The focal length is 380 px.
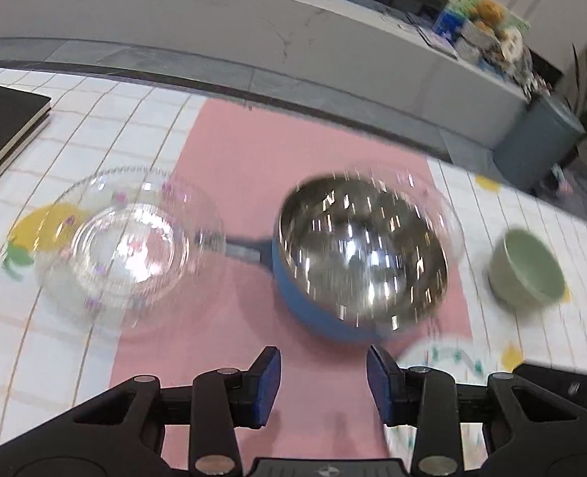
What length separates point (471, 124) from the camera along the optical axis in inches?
56.94

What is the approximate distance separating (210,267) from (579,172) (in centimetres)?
247.0

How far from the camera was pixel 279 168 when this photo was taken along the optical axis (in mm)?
380

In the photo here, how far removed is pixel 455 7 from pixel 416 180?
1309 mm

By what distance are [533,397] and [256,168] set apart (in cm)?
33.0

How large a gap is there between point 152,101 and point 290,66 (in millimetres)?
1048

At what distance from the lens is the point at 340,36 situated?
1.211m

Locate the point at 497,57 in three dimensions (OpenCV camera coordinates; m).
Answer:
(0.838, -0.789, 1.312)

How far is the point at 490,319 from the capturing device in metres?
0.339

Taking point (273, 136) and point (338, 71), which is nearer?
point (273, 136)

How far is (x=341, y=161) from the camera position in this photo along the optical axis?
419 millimetres

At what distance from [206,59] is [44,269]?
124.7 cm

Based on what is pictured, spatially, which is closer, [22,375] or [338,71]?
[22,375]

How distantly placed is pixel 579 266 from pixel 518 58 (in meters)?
1.327

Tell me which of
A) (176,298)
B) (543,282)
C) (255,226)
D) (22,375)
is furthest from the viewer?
(543,282)

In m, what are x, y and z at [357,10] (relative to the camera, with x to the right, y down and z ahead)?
(0.221, -0.870, 1.247)

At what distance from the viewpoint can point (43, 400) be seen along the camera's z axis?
18.7 cm

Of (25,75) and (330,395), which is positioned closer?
(330,395)

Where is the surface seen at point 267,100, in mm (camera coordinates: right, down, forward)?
(-93, -458, 1200)

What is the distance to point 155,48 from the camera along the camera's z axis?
123.2 cm

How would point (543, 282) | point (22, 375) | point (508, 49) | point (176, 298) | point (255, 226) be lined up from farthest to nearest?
point (508, 49) > point (543, 282) > point (255, 226) > point (176, 298) > point (22, 375)

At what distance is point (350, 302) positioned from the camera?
0.845 ft

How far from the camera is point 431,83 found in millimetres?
1323
